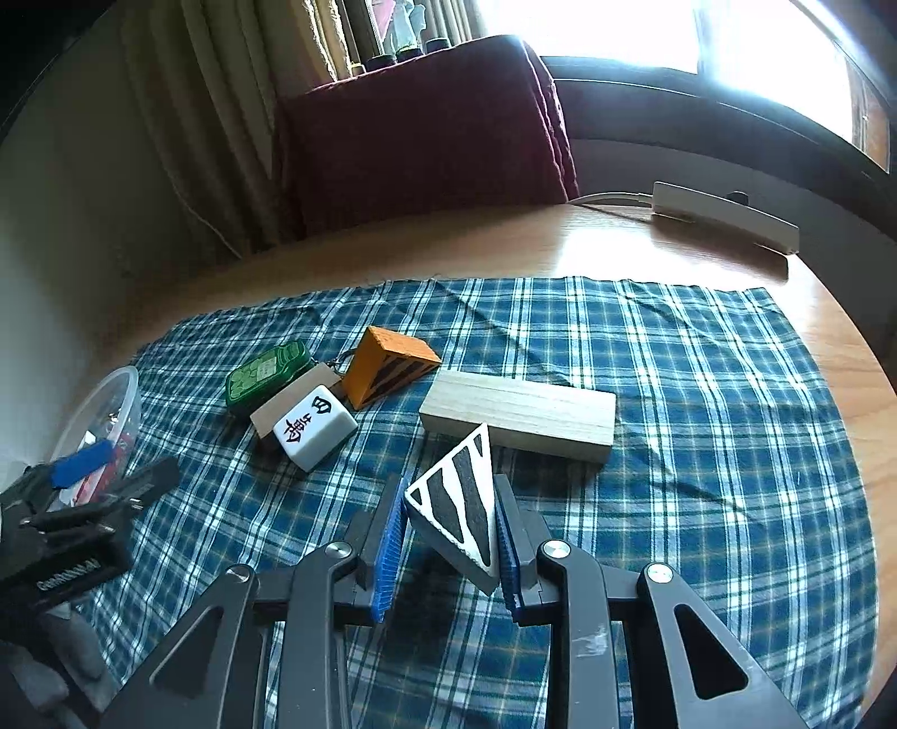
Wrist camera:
**Which way, left or right in the camera's view, would the mahjong tile at pixel x=314, y=432 move if kicked on the side turned toward the wooden block at pixel x=518, y=415?**
Left

**If the wooden block at pixel x=518, y=415 were moved to exactly where the black-and-white striped wedge at pixel x=462, y=505 is, would it look smaller in the photo?**
No

**Which way does the mahjong tile at pixel x=314, y=432 slide in the picture if it's pulled away from the black-and-white striped wedge at pixel x=462, y=505, right or left?**
Left

**Should a rope on the green case at pixel x=267, y=373 be pulled leftwards to centre it in the frame?**
No

